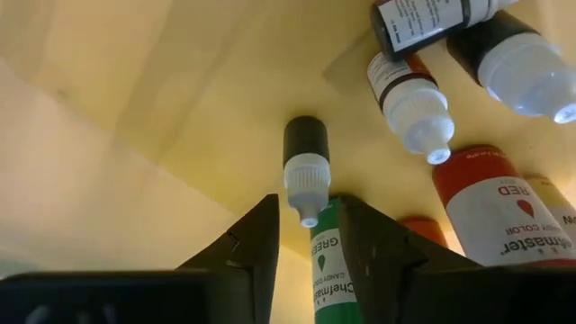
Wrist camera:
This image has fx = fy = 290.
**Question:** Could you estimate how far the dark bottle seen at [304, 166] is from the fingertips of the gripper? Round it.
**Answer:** 0.02 metres

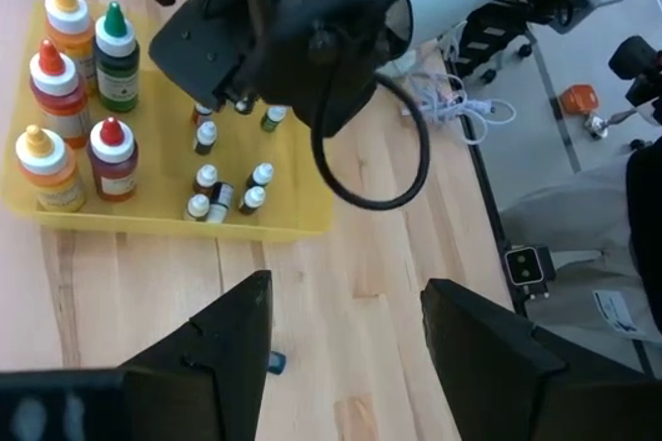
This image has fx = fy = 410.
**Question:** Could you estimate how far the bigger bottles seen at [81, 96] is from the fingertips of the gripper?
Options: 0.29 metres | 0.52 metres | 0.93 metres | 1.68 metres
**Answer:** 0.29 metres

